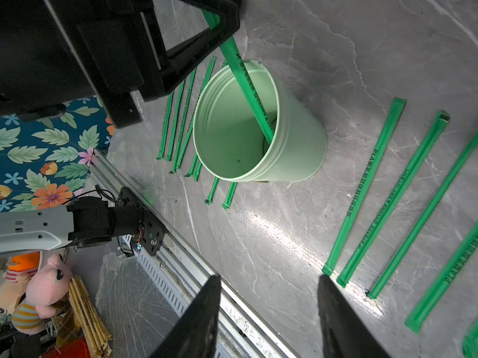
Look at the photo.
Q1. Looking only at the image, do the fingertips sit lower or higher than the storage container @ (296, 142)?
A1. lower

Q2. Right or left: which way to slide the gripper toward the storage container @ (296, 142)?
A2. right

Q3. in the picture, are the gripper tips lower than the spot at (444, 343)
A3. no

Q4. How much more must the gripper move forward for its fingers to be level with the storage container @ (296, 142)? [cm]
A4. 13.3 cm

